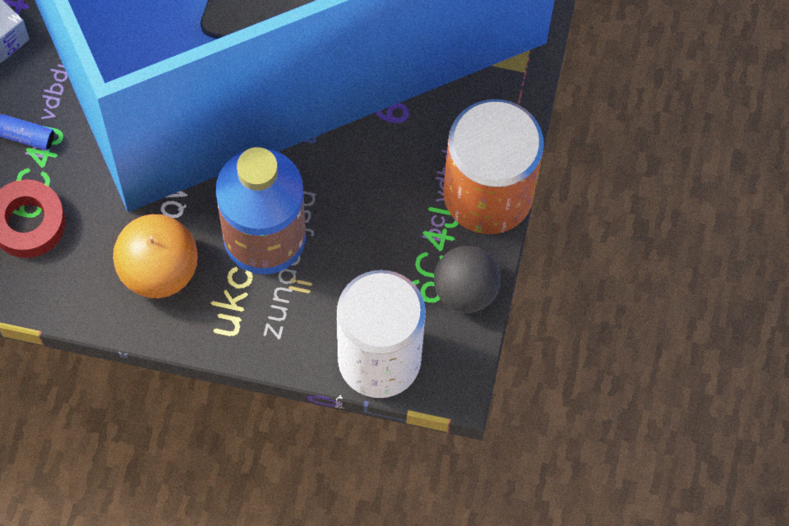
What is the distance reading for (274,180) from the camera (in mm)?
1611

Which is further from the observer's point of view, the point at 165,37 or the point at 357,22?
the point at 165,37

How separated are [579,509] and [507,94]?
2.246 ft

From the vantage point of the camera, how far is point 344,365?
5.444 ft

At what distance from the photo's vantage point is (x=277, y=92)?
1663mm

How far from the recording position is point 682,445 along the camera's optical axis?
2356 mm

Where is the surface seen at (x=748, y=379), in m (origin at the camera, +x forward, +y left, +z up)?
(2.384, -0.395, -0.130)

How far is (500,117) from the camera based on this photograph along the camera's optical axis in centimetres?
166.2

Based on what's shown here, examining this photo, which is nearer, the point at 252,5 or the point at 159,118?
the point at 159,118

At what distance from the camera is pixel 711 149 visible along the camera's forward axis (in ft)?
8.139

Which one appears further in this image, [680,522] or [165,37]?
[680,522]

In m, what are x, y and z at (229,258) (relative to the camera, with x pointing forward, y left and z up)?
(1.734, 0.134, 0.004)

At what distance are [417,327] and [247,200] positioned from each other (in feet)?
0.536

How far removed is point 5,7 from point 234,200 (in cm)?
29.4

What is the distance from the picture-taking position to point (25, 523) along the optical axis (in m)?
2.312

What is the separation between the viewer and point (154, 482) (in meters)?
2.331

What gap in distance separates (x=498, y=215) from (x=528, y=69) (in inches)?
6.30
